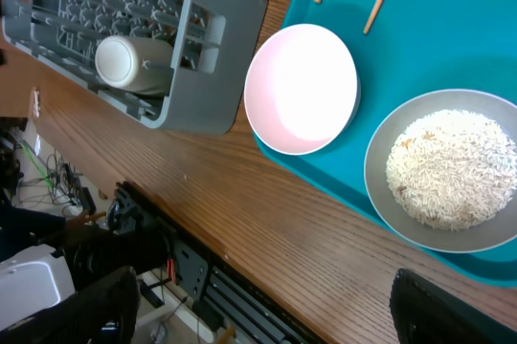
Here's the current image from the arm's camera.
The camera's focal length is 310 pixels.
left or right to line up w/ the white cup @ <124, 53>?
In the photo, the white cup @ <124, 53> is found to the left of the gripper.
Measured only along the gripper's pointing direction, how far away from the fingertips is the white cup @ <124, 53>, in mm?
The fingertips would draw even with the white cup @ <124, 53> after a forward move of 291 mm.
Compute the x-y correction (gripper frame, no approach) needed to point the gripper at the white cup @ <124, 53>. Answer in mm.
To center the white cup @ <124, 53> on the tool axis, the gripper moves 155 mm left and 48 mm up.
